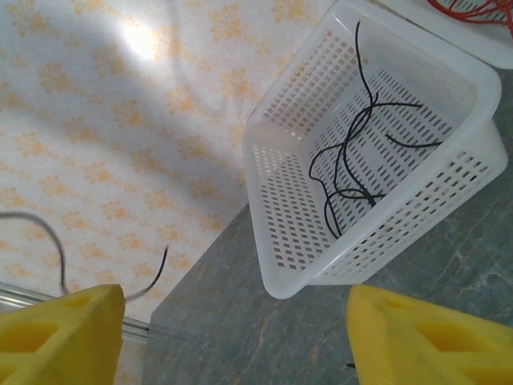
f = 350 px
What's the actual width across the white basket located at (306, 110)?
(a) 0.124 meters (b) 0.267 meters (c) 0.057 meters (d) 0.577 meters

(b)

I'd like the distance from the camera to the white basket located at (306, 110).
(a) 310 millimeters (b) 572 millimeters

(b)

